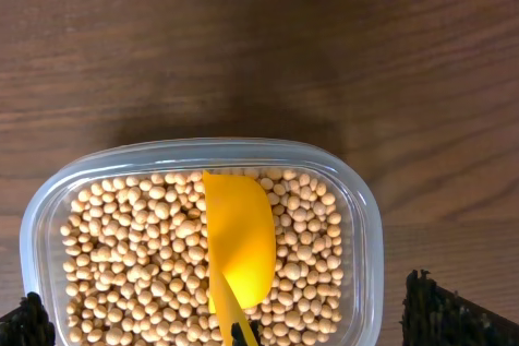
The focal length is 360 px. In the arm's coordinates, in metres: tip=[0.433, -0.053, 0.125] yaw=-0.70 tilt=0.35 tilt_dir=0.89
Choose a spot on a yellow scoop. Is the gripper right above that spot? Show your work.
Yellow scoop: pixel (239, 213)
Spot straight below the gripper: (217, 273)
Offset right in the picture ≈ 0.008 m
Offset up in the picture ≈ 0.023 m
Picture right, in the arm's axes = (cos(yaw), sin(yaw)) = (cos(-0.70), sin(-0.70)) = (0.765, -0.644)
Picture up, in the arm's axes = (-sin(yaw), cos(yaw)) = (0.644, 0.765)
Move = offset right · picture right + offset up · picture up = 0.008 · (0.765, -0.644) + 0.023 · (0.644, 0.765) = (0.021, 0.012) m
Target = tip + move = (0.433, -0.053) + (0.021, 0.012) = (0.454, -0.041) m
Distance to move = √(0.021² + 0.012²) = 0.024 m
Lined up (within 0.02 m)? 0.024 ≥ 0.02, so no
